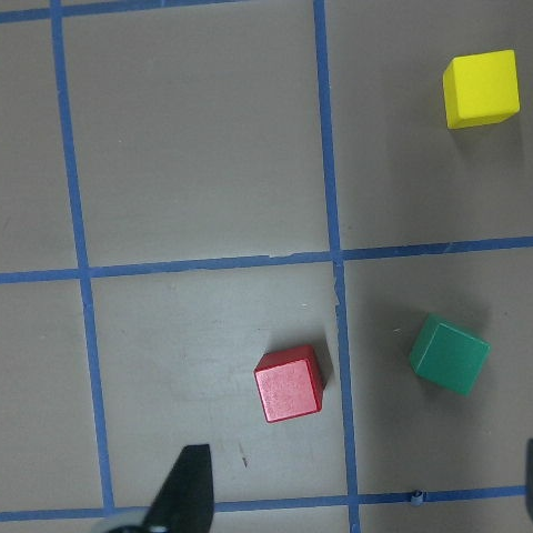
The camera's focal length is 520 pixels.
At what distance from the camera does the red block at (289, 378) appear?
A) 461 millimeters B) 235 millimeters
A
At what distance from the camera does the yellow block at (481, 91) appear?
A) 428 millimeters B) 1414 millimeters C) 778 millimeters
A
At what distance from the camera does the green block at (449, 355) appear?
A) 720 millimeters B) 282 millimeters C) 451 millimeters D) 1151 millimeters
C
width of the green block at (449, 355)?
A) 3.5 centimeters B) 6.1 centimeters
B
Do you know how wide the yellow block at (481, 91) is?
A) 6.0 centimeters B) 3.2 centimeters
A
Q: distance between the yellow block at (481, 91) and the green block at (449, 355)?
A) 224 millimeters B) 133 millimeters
A
